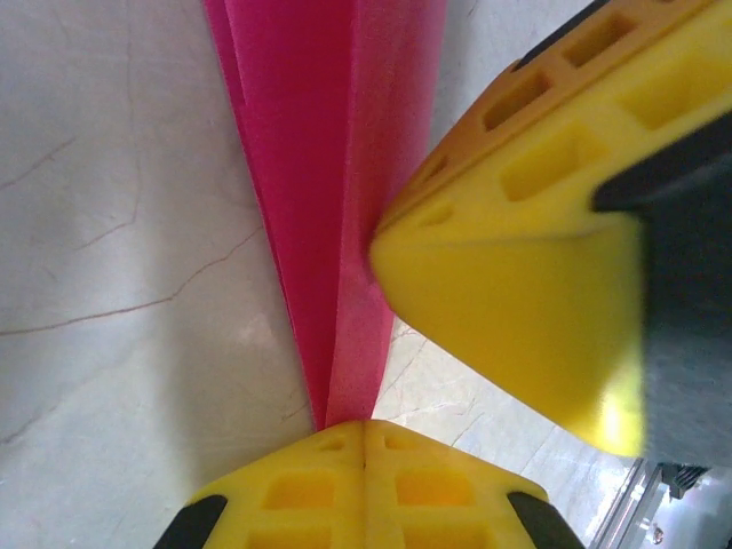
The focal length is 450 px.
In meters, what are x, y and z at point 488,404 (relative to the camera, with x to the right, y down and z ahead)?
(0.038, 0.037, 0.131)

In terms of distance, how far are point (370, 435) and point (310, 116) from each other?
56mm

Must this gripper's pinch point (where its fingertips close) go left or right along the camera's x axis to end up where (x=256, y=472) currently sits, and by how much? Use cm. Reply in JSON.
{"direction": "left", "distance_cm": 1.7}

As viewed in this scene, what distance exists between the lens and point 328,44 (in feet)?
0.226

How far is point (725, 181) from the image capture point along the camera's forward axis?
31 mm

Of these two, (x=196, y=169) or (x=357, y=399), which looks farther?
(x=357, y=399)

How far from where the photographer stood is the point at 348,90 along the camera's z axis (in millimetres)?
72

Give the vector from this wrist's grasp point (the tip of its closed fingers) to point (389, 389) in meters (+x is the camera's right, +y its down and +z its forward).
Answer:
(0.006, -0.010, 0.008)

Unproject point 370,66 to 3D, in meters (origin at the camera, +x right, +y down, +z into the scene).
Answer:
(0.002, -0.034, 0.073)

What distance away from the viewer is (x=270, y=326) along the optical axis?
77mm

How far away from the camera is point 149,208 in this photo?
6.2 cm

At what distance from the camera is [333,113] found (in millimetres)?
72

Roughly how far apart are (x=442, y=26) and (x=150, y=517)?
105mm

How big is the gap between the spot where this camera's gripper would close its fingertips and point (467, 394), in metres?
0.041

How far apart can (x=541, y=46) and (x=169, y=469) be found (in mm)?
88

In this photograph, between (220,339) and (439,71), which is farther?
(439,71)

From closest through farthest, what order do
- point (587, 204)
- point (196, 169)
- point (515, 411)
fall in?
point (587, 204) → point (196, 169) → point (515, 411)

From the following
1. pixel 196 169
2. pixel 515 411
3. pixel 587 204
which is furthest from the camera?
pixel 515 411

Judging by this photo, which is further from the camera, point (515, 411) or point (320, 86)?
point (515, 411)

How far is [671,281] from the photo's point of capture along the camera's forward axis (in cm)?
3.6

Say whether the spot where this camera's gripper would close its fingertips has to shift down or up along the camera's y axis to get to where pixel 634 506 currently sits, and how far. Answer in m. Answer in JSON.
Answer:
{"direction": "down", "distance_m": 0.098}

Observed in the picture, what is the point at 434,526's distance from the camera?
0.191 feet

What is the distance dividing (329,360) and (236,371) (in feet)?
0.057

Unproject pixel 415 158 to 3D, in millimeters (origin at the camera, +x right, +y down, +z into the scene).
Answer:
(11, -23, 88)

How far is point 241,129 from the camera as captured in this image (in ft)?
0.221

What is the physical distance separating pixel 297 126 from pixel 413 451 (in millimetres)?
57
